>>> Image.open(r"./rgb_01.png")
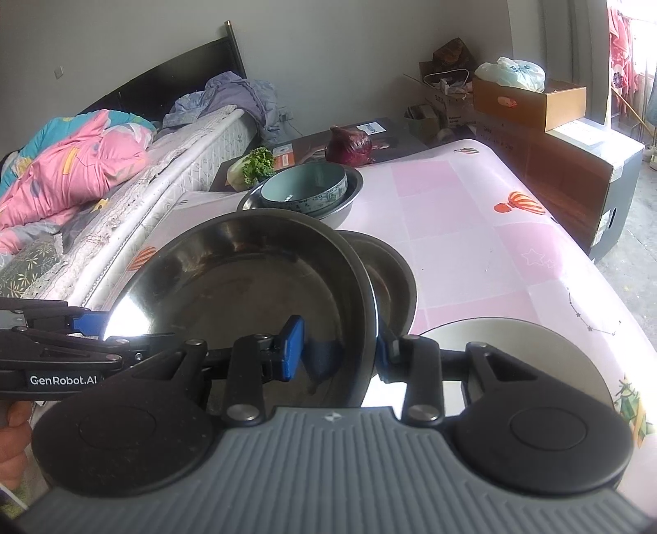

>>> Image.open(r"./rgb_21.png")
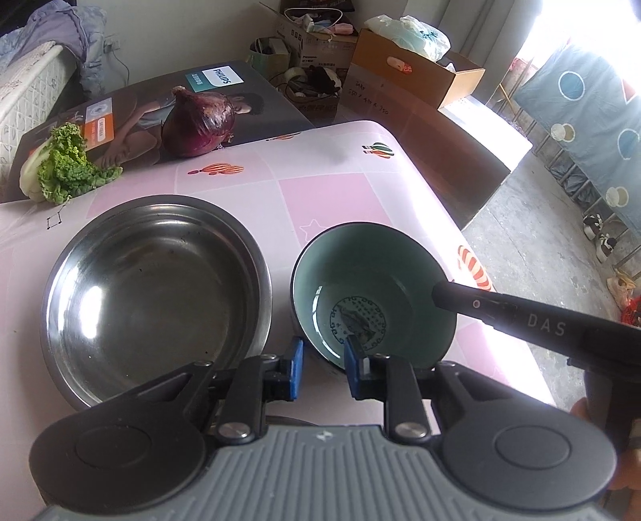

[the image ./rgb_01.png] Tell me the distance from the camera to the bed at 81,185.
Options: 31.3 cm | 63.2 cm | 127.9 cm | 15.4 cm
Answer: 63.2 cm
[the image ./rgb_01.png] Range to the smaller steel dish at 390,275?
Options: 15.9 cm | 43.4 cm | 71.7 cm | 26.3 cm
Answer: 26.3 cm
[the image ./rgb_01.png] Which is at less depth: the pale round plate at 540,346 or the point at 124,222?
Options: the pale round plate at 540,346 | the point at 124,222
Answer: the pale round plate at 540,346
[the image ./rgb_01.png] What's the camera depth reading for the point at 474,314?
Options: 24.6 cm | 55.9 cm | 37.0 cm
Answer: 24.6 cm
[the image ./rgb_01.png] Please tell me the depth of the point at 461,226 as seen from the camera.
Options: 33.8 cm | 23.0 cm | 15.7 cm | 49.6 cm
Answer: 33.8 cm
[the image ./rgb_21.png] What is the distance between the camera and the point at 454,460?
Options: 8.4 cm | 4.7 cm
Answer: 4.7 cm
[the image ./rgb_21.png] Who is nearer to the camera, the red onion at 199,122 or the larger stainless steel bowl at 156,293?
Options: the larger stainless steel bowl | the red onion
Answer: the larger stainless steel bowl
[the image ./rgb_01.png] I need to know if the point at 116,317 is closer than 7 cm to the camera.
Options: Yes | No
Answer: No
